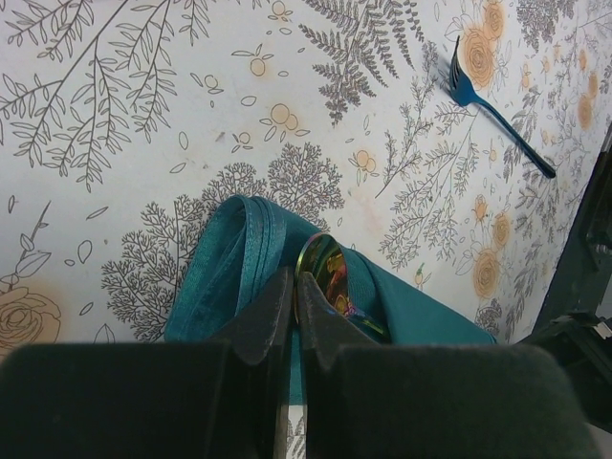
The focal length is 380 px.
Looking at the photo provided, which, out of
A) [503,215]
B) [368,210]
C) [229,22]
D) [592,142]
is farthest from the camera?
[592,142]

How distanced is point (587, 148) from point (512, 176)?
0.18 metres

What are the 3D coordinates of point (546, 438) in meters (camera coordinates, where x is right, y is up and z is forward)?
(0.019, -0.016, 0.029)

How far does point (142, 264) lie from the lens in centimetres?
15.4

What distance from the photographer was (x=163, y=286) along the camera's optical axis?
159 mm

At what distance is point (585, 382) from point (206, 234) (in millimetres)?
146

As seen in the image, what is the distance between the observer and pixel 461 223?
0.929 feet

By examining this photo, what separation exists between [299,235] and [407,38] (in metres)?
0.16

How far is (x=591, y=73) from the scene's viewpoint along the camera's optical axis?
1.382 ft

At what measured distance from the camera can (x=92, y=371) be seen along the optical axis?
0.03 m

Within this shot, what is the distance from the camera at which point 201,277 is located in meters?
0.15

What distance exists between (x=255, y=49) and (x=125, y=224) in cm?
10.2

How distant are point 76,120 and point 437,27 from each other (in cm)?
23.7

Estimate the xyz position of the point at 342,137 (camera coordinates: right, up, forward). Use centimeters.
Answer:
(2.5, 5.4, 21.3)

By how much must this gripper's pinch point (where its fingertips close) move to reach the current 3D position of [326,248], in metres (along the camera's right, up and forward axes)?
(0.014, 0.011, 0.015)

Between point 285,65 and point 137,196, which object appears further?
point 285,65

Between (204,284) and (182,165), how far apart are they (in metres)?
0.05

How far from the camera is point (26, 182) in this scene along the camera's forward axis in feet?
0.43

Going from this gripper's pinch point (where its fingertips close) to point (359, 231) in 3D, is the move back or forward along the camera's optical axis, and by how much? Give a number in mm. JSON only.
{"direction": "forward", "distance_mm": 73}

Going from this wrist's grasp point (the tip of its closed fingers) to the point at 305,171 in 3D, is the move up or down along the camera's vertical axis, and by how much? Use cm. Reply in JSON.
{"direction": "up", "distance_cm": 5.0}

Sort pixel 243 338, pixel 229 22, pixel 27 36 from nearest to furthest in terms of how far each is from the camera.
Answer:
pixel 243 338 → pixel 27 36 → pixel 229 22

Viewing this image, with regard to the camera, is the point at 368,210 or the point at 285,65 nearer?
the point at 285,65

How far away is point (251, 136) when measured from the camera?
7.07 inches

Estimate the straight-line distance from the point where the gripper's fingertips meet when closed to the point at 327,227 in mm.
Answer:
65

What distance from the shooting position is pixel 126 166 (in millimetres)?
149

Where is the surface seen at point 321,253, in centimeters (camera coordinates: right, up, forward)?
(1.0, -0.9, 16.1)

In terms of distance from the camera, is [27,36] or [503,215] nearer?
[27,36]
